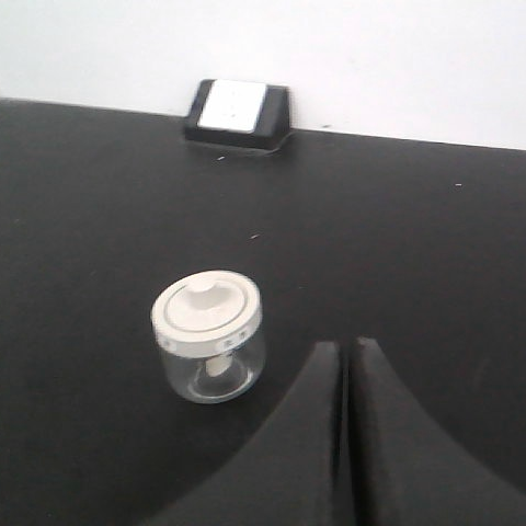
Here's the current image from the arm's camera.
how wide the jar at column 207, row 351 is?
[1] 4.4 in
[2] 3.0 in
[2]
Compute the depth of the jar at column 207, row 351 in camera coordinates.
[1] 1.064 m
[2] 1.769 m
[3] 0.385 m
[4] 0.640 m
[3]
